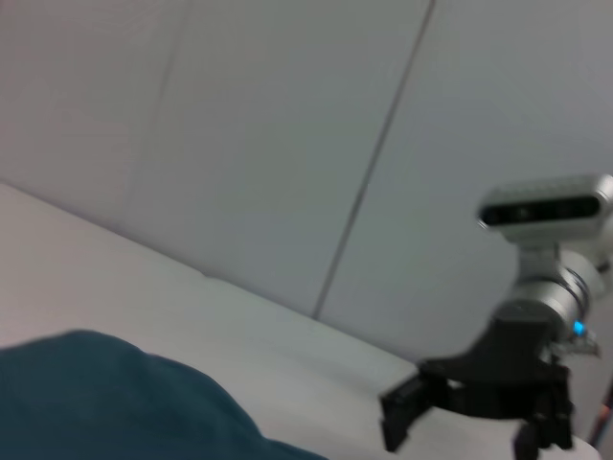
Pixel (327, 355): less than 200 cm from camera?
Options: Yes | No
Yes
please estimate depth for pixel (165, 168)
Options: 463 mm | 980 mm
980 mm
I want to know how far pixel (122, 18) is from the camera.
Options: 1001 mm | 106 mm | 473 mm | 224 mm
1001 mm
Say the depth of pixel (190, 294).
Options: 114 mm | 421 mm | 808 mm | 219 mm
808 mm
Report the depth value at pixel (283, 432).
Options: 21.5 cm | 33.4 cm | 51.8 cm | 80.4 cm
51.8 cm
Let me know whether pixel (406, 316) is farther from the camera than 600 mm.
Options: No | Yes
Yes
